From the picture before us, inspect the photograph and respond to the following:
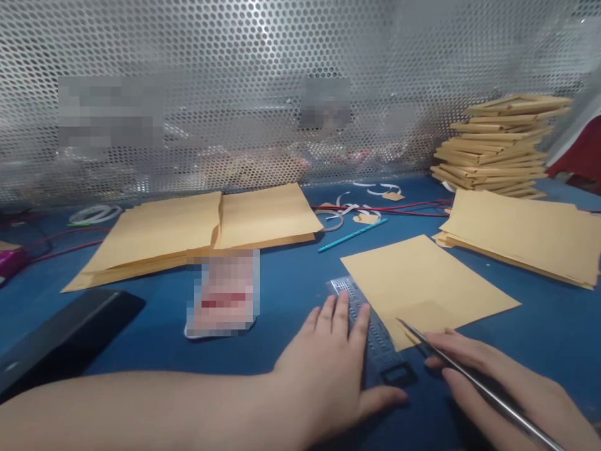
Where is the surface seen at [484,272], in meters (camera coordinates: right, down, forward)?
(0.279, 0.094, 0.278)

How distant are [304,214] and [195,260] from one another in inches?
9.20

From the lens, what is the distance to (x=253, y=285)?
0.295 meters

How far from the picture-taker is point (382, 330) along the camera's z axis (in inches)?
9.37

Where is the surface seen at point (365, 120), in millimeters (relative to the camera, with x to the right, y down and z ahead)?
(301, -649, 894)

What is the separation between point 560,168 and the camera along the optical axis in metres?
1.325

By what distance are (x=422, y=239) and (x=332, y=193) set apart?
28.4 centimetres

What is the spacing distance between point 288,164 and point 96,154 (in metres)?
0.647

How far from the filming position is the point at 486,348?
156 mm

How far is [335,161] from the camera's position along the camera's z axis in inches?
24.98

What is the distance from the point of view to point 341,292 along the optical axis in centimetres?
28.6

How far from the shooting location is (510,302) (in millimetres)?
236

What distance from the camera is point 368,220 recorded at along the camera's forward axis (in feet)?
1.385

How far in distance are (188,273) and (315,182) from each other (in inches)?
16.94

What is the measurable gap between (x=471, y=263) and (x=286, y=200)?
411 millimetres

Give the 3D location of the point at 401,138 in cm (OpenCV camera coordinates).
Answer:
(33.9, -39.1, 63.8)

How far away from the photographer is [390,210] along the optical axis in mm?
435

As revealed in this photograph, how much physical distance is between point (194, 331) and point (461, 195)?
0.562 meters
